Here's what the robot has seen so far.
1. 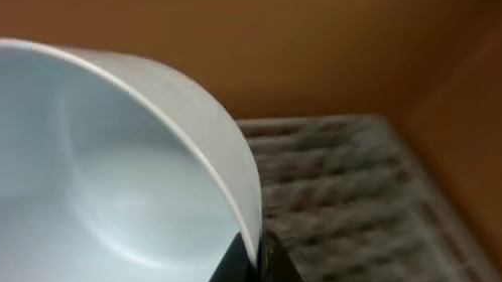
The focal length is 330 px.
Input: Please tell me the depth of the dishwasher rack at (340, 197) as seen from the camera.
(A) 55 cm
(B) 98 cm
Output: A
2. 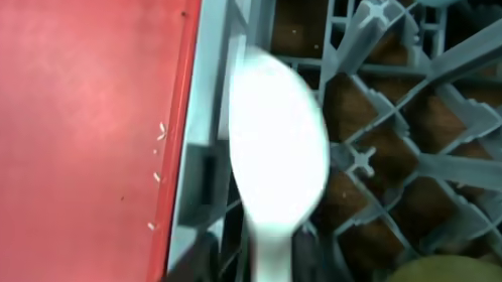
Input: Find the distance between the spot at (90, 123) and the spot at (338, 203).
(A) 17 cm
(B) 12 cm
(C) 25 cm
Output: A
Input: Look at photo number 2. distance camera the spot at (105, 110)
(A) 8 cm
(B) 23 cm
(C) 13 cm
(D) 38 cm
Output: B
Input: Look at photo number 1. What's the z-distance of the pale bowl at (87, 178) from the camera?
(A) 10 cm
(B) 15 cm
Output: B
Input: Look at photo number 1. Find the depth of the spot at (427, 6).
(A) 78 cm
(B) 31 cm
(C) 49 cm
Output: C
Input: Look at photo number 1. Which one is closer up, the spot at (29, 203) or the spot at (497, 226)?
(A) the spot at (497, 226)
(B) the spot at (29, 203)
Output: B
